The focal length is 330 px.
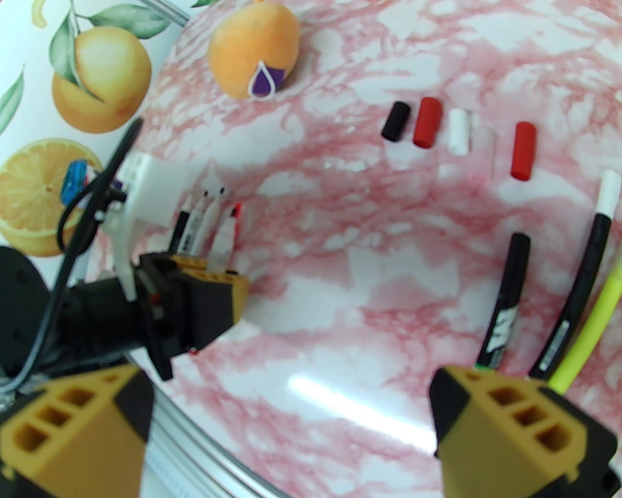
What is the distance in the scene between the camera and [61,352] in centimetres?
14.8

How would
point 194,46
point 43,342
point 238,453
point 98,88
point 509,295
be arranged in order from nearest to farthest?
point 43,342 < point 509,295 < point 238,453 < point 194,46 < point 98,88

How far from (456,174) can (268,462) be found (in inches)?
10.78

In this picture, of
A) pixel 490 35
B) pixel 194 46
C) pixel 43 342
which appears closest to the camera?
pixel 43 342

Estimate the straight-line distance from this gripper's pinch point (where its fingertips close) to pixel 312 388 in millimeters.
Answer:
151

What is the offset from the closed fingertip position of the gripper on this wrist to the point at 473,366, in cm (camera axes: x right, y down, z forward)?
(10.8, 3.2, 7.2)

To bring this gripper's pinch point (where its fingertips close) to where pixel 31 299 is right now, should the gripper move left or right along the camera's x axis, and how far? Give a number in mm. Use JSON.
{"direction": "left", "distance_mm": 126}

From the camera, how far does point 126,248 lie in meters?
0.183

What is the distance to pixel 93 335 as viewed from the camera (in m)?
0.173

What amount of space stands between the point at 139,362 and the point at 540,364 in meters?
0.442

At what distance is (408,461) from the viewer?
164mm

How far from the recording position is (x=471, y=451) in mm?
61

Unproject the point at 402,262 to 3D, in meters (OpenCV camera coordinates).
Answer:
(0.074, 0.019, 0.210)

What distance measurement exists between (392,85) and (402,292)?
0.561 feet

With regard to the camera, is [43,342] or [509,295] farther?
[509,295]

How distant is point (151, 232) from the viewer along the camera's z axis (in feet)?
1.405

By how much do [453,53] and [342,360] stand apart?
26.3cm

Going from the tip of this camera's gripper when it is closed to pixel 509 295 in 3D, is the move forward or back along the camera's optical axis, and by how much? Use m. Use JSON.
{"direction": "forward", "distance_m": 0.059}

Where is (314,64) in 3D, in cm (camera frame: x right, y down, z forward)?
(2.4, -18.1, 31.2)

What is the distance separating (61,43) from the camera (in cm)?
48.3

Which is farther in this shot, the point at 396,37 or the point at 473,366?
the point at 396,37

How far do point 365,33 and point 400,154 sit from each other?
0.508 ft

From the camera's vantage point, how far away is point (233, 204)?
0.329 meters

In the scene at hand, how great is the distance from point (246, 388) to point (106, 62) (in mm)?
754

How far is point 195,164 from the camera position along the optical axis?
0.398 metres

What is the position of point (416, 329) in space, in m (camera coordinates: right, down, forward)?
(0.080, 0.061, 0.192)

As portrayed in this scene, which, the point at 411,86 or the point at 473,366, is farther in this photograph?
the point at 411,86
